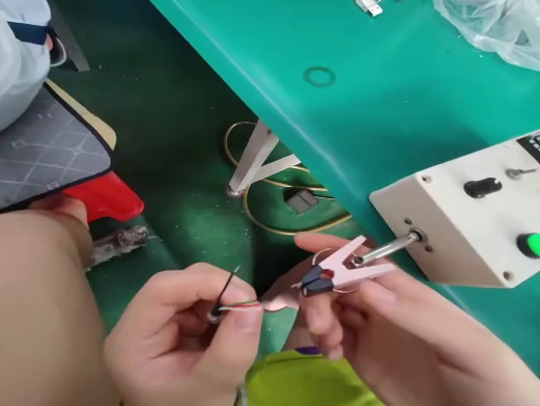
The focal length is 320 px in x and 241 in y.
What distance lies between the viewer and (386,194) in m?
0.220

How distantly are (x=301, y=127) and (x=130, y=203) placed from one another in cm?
81.8

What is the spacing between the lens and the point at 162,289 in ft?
0.550

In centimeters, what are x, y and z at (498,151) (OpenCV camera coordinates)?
(15.4, -4.5, 20.6)

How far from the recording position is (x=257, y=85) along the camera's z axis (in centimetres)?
25.9

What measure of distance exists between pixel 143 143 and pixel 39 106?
0.625 meters

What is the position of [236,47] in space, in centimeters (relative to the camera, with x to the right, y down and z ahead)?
(-3.1, -18.7, 27.0)

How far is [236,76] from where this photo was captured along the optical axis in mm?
260

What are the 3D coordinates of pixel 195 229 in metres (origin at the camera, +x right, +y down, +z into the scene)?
(-0.222, 0.097, 1.016)

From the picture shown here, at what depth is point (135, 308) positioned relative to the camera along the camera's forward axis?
0.170 m

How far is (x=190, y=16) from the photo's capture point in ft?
0.899

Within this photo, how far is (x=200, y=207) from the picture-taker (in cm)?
103.1

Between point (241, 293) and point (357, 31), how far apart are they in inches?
13.74

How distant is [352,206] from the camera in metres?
0.242

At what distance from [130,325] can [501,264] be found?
192mm

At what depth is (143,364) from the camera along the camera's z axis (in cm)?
17.6

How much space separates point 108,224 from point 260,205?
46.1 centimetres
